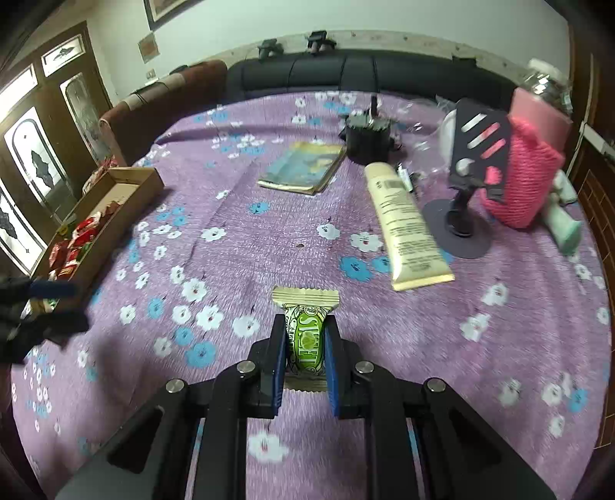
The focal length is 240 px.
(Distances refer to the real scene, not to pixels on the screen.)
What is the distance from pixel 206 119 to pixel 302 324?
0.51 m

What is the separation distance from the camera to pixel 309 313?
4.17 inches

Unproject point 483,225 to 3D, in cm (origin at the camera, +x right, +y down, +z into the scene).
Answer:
(18.8, -3.7, 19.6)

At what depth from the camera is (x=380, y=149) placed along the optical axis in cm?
25.8

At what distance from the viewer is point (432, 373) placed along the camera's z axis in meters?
0.13

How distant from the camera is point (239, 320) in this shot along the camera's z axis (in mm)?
174

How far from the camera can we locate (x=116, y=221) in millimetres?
241

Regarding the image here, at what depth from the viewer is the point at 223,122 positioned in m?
0.39

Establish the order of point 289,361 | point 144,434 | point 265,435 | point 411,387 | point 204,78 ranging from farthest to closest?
point 204,78 → point 265,435 → point 289,361 → point 411,387 → point 144,434

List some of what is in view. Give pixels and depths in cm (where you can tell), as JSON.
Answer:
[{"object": "thin booklet", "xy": [304, 167], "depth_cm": 27.8}, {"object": "pale green tube", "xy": [563, 227]}, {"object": "pink woven bottle holder", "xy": [527, 169]}, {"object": "cream tube", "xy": [408, 227], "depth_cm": 18.2}, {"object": "black phone stand", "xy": [469, 169], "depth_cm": 15.0}]

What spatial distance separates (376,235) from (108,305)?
0.30m

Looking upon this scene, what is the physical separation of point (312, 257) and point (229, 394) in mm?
147

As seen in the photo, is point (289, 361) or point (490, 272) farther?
point (490, 272)

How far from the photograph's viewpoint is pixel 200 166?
337 mm

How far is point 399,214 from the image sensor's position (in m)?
0.19

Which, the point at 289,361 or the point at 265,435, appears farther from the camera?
the point at 265,435

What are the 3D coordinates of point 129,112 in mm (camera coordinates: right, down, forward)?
(-937, -785, 812)

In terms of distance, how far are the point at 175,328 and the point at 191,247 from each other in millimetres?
86
